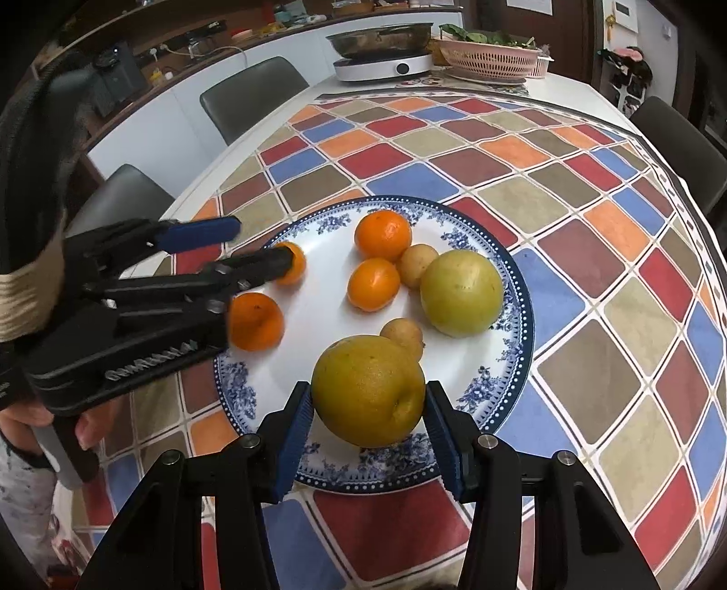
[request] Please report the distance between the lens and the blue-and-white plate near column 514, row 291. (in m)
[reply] approximately 0.158 meters
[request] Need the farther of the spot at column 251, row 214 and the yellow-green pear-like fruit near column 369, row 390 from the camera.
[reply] the spot at column 251, row 214
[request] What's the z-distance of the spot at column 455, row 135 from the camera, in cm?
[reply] approximately 29.1 centimeters
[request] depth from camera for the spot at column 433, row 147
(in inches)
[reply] approximately 11.1 inches
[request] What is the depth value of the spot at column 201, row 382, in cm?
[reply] approximately 18.6 centimeters
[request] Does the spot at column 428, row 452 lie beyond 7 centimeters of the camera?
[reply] yes
